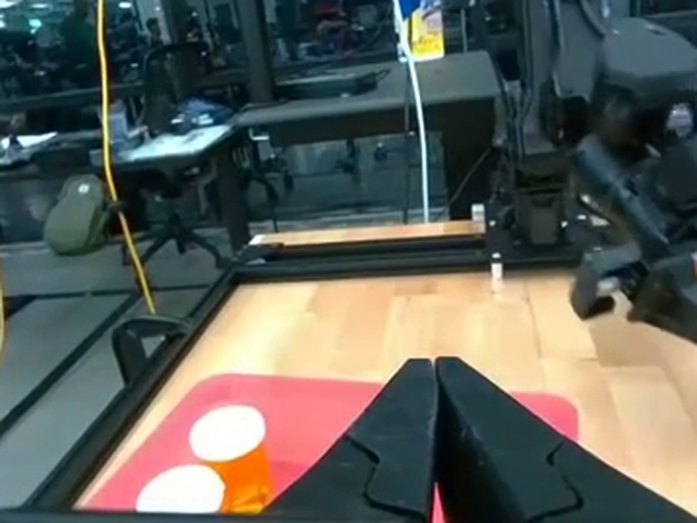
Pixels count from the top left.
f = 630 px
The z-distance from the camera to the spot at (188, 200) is 117in.
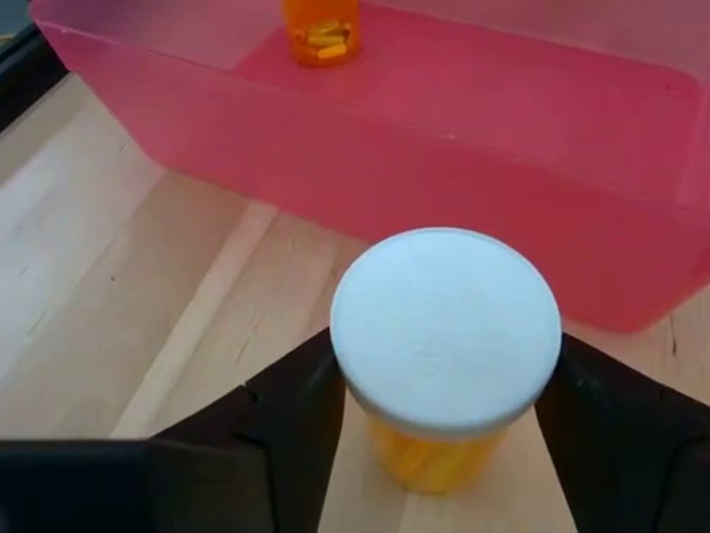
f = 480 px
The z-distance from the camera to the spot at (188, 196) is 9in.
